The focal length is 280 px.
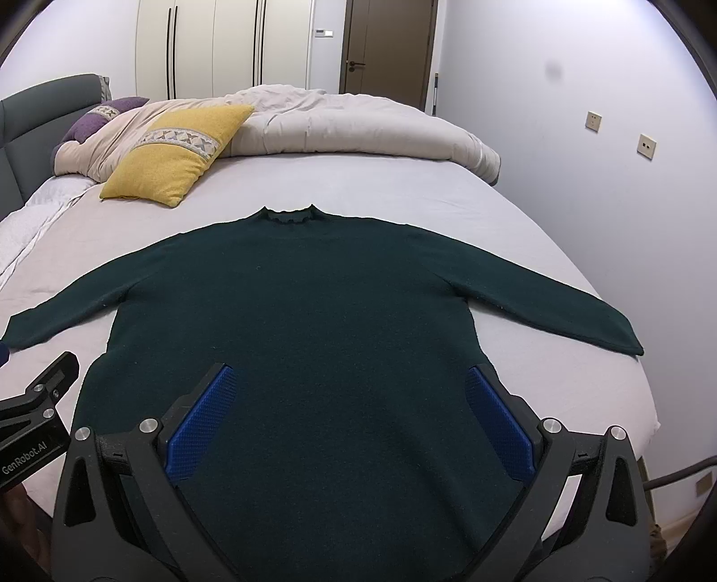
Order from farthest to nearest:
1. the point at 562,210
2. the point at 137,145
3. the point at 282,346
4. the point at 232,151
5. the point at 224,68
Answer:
1. the point at 224,68
2. the point at 562,210
3. the point at 232,151
4. the point at 137,145
5. the point at 282,346

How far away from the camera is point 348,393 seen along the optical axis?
9.97 inches

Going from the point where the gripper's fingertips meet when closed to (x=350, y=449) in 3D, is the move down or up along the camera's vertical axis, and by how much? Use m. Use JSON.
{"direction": "down", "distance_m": 0.104}

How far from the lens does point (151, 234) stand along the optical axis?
43.5 cm

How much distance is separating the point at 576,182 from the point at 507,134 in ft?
2.153

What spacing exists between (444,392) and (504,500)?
0.446 ft

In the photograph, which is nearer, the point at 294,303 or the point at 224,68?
the point at 294,303

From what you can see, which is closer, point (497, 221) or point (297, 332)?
point (297, 332)

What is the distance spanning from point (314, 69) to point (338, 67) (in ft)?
0.772

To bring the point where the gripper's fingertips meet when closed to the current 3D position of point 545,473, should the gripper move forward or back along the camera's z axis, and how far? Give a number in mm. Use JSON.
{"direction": "back", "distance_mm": 82}

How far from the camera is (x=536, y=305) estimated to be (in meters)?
0.368

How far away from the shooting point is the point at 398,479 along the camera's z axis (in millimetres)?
193

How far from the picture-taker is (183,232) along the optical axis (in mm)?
441

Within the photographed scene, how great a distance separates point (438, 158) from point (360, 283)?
28.51 inches

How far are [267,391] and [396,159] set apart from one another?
798 millimetres

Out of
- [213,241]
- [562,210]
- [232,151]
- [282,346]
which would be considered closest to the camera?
[282,346]

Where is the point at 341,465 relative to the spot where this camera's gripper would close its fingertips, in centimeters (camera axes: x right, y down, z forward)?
(-1.1, 11.4, 7.1)

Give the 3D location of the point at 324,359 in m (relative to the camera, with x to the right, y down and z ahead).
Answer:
(-0.029, 0.073, 0.277)

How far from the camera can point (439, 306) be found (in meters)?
0.350

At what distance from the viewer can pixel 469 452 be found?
0.212 meters

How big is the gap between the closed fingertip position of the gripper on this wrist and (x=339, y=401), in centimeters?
13.7

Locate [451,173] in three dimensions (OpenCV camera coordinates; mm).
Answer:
(309, -356, 771)

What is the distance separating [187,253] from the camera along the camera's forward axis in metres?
0.368

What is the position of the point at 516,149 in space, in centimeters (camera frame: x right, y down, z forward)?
(98.5, -83.1, 129.0)

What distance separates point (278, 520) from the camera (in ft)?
0.512

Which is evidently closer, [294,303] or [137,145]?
[294,303]

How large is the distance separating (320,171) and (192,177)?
1.164 feet
